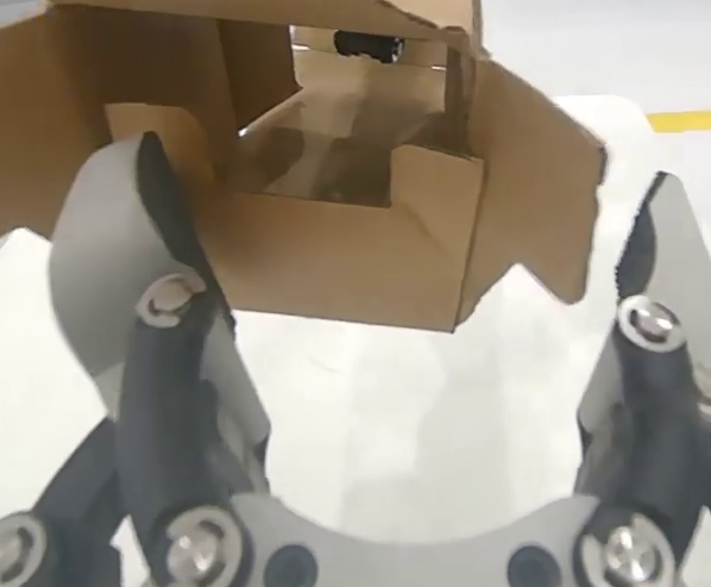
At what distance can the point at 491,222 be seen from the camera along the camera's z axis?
0.391 ft

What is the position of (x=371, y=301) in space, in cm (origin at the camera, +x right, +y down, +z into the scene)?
(0.4, 0.2, 14.1)

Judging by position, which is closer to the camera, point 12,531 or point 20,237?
point 12,531

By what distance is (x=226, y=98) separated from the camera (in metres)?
0.152

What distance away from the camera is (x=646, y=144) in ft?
1.694

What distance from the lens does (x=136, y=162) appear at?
0.105 m

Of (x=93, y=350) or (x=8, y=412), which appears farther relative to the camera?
(x=8, y=412)

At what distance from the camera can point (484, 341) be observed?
0.392 meters

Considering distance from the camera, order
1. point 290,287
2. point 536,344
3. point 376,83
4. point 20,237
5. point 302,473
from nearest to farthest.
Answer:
point 290,287 < point 376,83 < point 302,473 < point 536,344 < point 20,237

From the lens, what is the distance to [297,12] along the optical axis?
8.6cm

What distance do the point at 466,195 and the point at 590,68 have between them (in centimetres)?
191.1

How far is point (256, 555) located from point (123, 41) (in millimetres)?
101

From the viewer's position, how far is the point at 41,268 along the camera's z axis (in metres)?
0.492

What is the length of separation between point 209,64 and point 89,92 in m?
0.037

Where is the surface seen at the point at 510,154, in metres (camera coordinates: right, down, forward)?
(0.029, -0.026, 0.103)

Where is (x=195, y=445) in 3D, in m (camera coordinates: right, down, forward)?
(-0.020, 0.018, 0.078)

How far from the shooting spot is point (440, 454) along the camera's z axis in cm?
34.5

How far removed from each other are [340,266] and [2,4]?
3.622m

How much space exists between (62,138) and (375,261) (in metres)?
0.069

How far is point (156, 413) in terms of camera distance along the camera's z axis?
0.262 ft

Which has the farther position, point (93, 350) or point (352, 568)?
point (93, 350)

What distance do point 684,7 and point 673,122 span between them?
2.820 feet

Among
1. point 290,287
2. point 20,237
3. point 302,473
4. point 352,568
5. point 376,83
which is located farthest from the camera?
point 20,237
